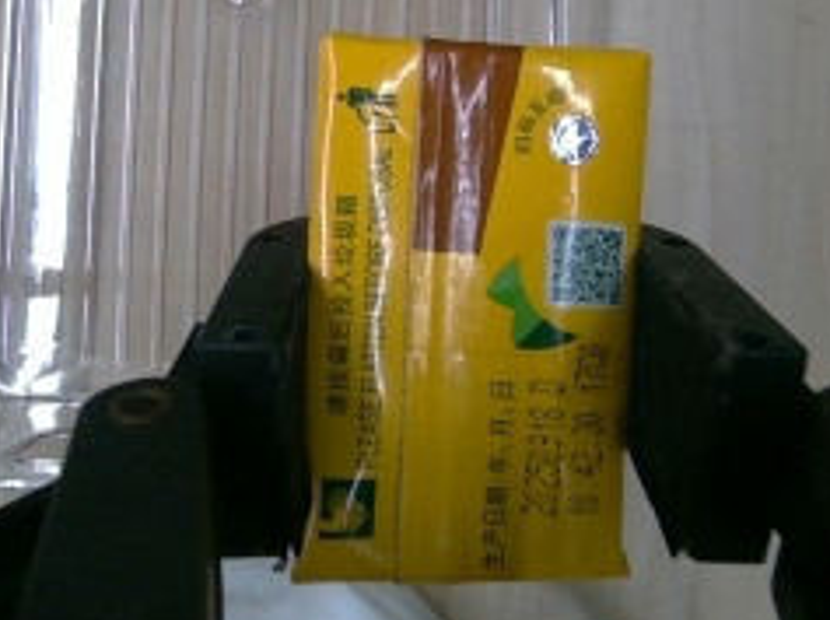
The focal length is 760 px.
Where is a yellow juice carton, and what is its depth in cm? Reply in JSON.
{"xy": [478, 138], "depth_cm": 7.4}
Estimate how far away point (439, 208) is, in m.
0.07
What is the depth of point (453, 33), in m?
0.24
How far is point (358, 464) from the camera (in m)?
0.07
